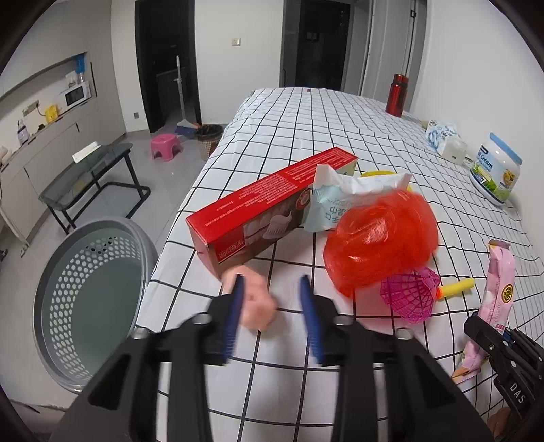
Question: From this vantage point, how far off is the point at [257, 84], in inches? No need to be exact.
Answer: About 71 inches.

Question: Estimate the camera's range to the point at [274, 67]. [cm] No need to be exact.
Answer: About 165 centimeters.

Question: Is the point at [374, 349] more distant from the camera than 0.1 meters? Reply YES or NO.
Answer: NO.

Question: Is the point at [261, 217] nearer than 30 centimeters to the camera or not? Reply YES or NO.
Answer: YES.

